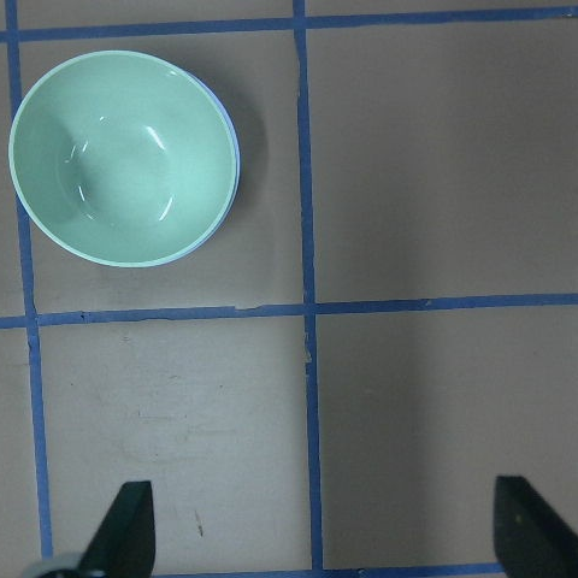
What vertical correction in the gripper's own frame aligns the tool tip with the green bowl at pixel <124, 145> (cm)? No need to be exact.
Up by 14 centimeters.
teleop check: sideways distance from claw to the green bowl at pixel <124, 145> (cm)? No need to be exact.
Left by 14 centimeters.
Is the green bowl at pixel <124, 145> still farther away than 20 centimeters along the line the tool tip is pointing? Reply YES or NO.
YES.
